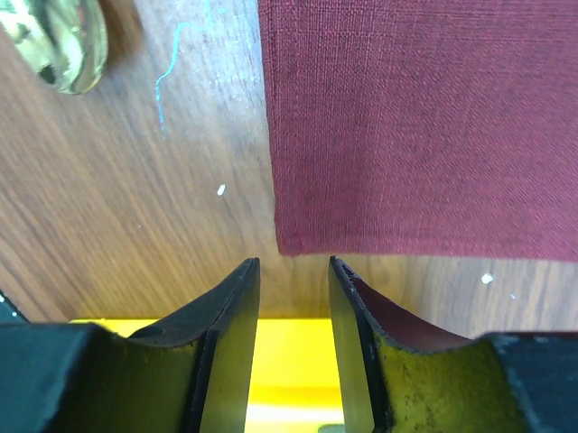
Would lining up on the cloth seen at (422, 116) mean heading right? yes
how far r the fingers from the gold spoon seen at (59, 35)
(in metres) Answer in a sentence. The straight-line distance between the gripper tips and the gold spoon seen at (59, 35) is 0.114 metres.
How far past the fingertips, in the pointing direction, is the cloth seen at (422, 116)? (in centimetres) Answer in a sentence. Along the tool axis, the cloth seen at (422, 116) sits beyond the tool tip by 3.5 centimetres.
